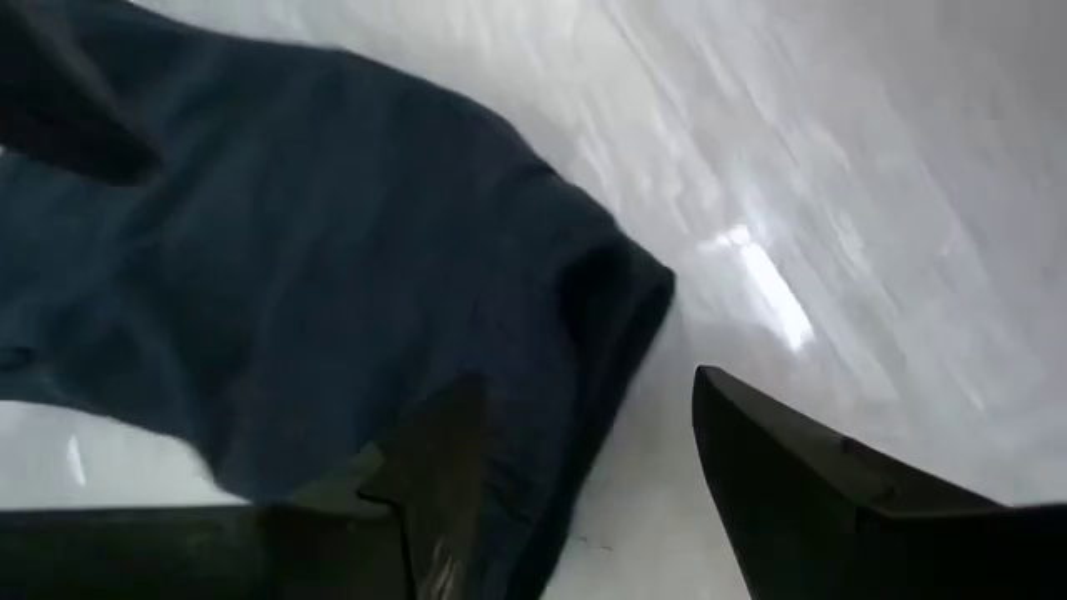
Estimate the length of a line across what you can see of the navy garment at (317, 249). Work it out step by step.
Actual size: about 16.5 cm
Edges: (219, 482), (393, 71)
Apparent size = sqrt((393 - 219)^2 + (482 - 71)^2) = 446 px
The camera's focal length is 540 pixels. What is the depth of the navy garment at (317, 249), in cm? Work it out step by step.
Depth = focal length * actual size / apparent size = 540 * 16.5 / 446 = 20.0 cm
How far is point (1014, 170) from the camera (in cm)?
14.9
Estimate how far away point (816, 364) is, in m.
0.157
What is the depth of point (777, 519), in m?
0.074
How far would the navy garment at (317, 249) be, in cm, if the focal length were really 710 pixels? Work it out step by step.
Depth = focal length * actual size / apparent size = 710 * 16.5 / 446 = 26.3 cm
